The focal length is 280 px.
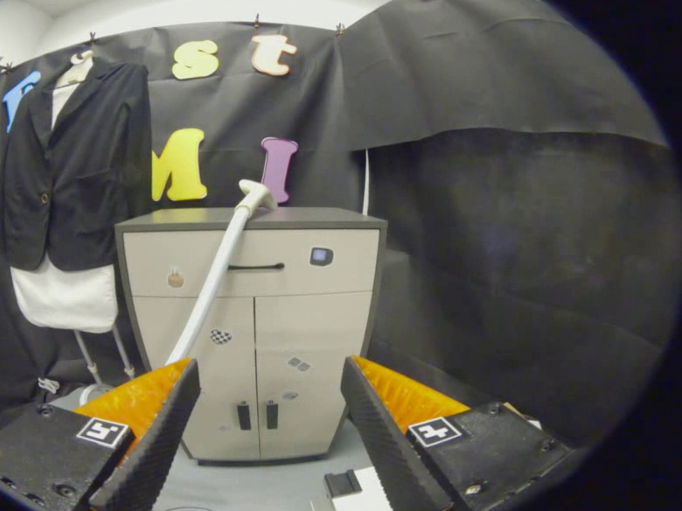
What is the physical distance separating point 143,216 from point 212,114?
0.650 meters

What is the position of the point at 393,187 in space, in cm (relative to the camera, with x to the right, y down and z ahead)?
(20.5, -28.4, 100.7)

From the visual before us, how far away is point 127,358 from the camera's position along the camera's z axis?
26.47 inches

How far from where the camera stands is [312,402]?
2.188 ft

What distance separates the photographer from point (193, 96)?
0.846 meters

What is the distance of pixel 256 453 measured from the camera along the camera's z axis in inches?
27.47

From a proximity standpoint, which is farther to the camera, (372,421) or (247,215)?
(247,215)

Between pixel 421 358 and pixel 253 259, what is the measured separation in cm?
78.4

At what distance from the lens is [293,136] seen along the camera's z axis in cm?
104.7

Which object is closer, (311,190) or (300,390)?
(300,390)

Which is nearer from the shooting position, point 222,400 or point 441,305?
point 222,400

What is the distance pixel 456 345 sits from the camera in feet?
2.718

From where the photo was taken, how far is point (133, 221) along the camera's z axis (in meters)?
0.443

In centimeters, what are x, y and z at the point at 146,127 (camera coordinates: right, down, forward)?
(-46.0, -37.8, 50.4)

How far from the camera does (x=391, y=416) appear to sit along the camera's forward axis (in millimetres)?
96

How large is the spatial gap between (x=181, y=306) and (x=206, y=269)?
0.105m

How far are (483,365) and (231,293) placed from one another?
0.779m

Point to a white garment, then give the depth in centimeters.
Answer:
[66, 296], 42.2 centimeters
